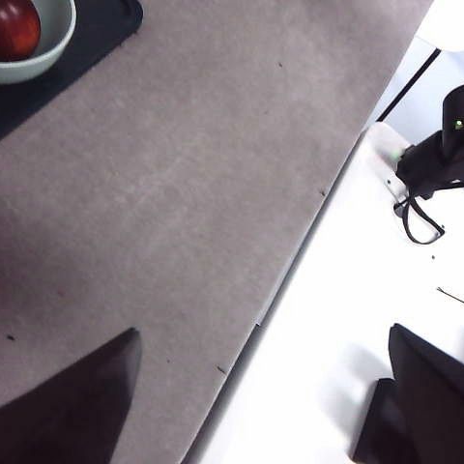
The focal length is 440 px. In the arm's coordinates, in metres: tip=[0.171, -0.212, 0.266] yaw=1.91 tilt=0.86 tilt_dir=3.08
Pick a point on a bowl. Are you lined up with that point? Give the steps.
Bowl: at (25, 70)
Where the gripper would land if lowered vertically: (133, 395)
Gap right in the picture ≈ -0.112 m
Gap up in the picture ≈ 0.221 m
Picture right, in the arm's axes = (cos(yaw), sin(yaw)) = (cos(1.91), sin(1.91)) = (-0.333, 0.943)
Picture up, in the arm's axes = (-sin(yaw), cos(yaw)) = (-0.943, -0.333)
Move = gap right × picture right + gap up × picture up = -0.112 × (-0.333, 0.943) + 0.221 × (-0.943, -0.333) = (-0.171, -0.179) m
New position = tip + move = (0.171, -0.212) + (-0.171, -0.179) = (0.000, -0.391) m
Distance to move = √((-0.171)² + (-0.179)²) = 0.248 m
Lined up (within 0.02 m)? 0.248 ≥ 0.02, so no
